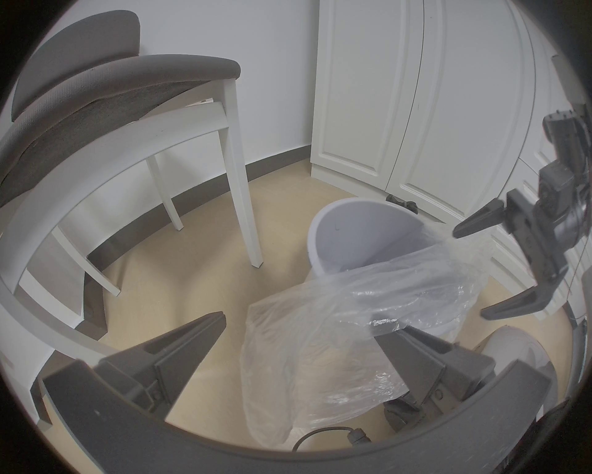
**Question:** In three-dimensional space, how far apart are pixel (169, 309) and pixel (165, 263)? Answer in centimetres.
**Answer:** It's about 16.7 cm.

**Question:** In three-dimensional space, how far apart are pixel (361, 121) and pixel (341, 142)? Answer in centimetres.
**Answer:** It's about 12.9 cm.

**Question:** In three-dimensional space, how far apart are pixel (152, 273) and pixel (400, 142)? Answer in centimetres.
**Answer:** It's about 94.9 cm.

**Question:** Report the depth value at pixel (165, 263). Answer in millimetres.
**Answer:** Estimated at 427 mm.

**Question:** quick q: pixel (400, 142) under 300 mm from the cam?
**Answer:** No

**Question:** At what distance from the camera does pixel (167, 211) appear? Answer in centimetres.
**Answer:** It's roughly 47.0 cm from the lens.

